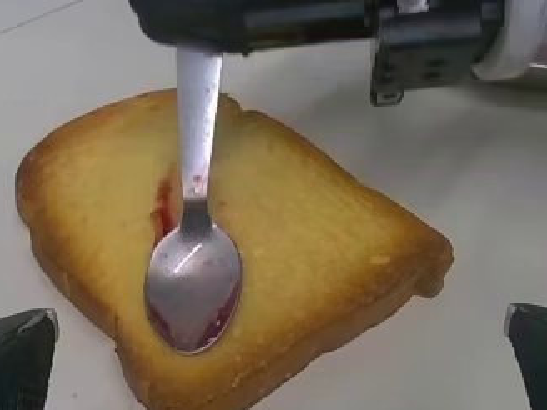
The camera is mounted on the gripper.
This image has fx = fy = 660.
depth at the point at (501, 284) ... 226 mm
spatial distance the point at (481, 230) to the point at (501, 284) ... 26 mm
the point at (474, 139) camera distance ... 289 mm
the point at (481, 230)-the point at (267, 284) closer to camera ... the point at (267, 284)
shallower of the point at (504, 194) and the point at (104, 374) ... the point at (104, 374)
